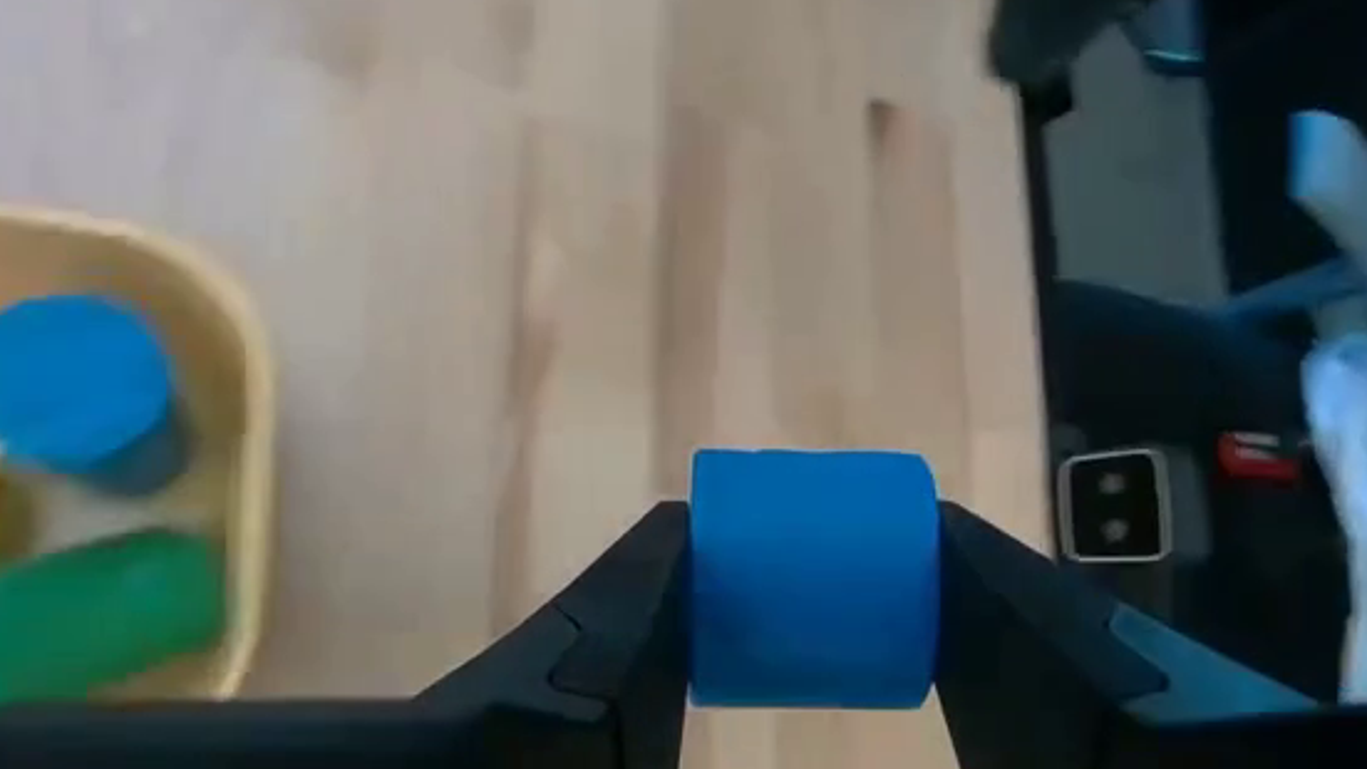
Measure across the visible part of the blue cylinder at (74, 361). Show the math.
Actual span ≈ 3.2 cm
Opposite edges: (74, 296), (74, 475)
Span in pixels = 475 - 296 = 179 px
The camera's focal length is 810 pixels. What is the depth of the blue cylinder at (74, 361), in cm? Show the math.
Depth = focal length * actual span / span in pixels = 810 * 3.2 / 179 = 14.5 cm
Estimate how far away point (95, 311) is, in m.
0.145
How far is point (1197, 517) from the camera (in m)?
0.308
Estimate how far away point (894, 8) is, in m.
0.356
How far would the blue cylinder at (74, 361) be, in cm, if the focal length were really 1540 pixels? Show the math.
Depth = focal length * actual span / span in pixels = 1540 * 3.2 / 179 = 27.5 cm
